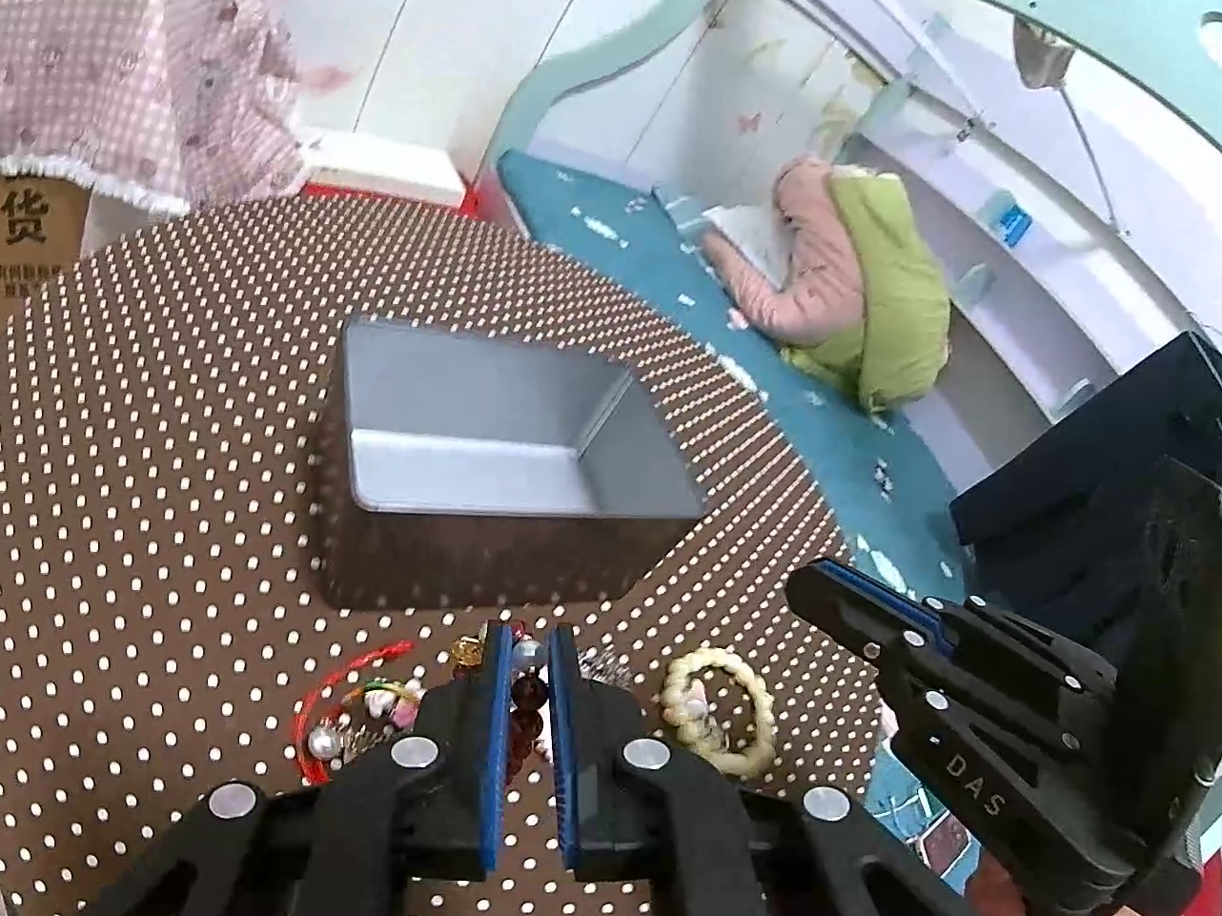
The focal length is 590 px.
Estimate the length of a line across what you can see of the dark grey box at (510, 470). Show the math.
True size ≈ 11.5 cm
Endpoints: (510, 341), (510, 603)
Apparent size = 603 - 341 = 262 px
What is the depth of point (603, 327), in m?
0.44
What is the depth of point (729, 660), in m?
0.27
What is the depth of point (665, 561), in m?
0.31
